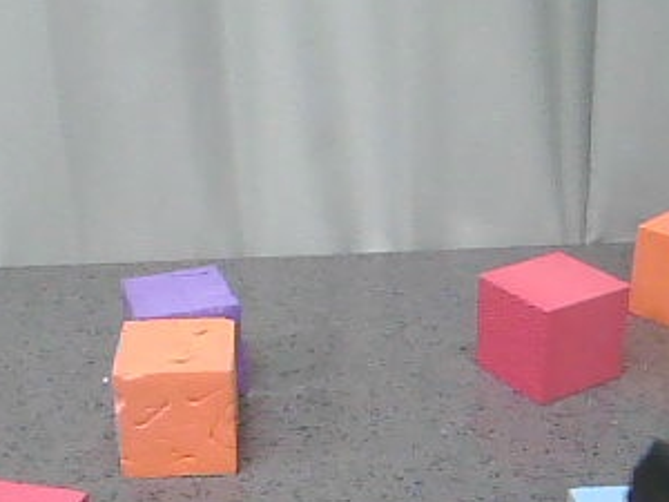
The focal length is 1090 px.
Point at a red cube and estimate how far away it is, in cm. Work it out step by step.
Pixel: (549, 311)
Endpoints: (480, 327), (625, 327)
Size in pixels = 625 - 480 = 145 px
Real size ≈ 8.2 cm
Depth = focal length * real size / size in pixels = 1090 * 8.2 / 145 = 61.6 cm
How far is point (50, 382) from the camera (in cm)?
66.6
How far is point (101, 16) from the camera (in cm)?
75.5
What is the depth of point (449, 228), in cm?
82.8
